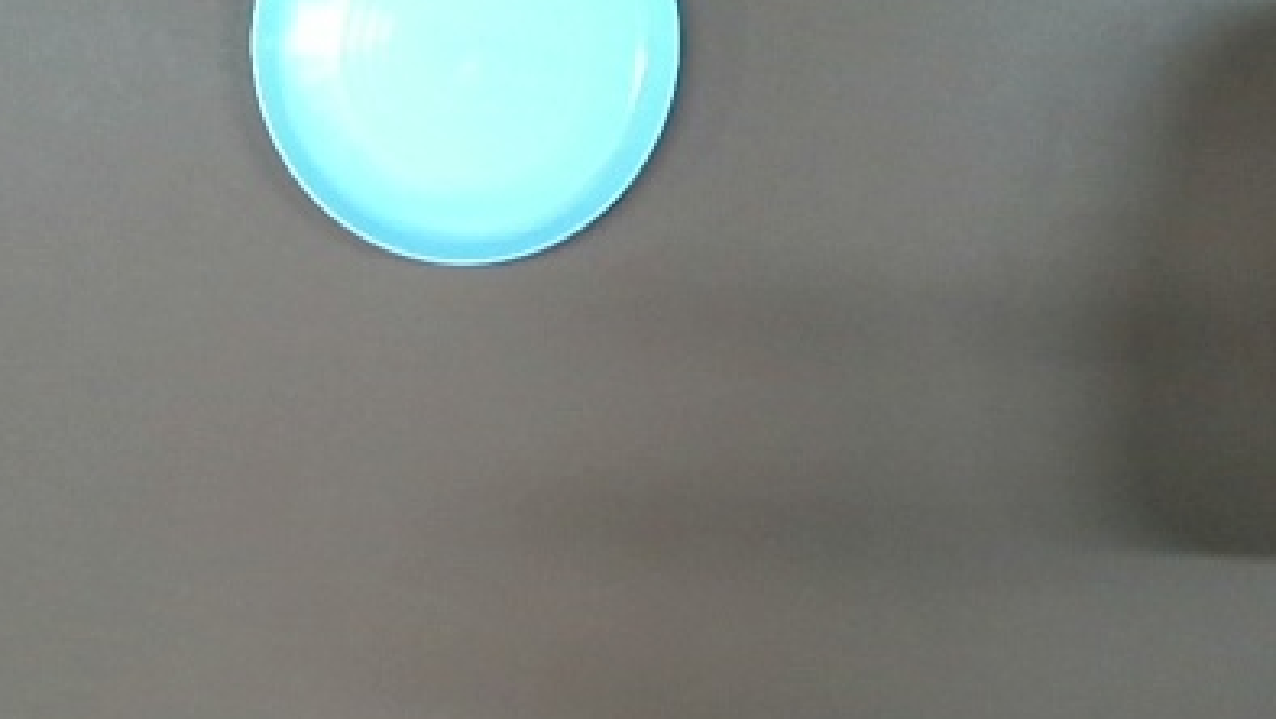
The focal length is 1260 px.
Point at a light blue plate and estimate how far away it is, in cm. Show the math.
Pixel: (464, 11)
Edges: (254, 42), (678, 42)
Span in pixels = 678 − 254 = 424 px
Physical span ≈ 18.4 cm
Distance from the camera = focal length × physical span / span in pixels = 1260 × 18.4 / 424 = 54.7 cm
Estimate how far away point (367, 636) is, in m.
0.627
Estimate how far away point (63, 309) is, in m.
0.590
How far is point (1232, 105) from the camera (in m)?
0.560
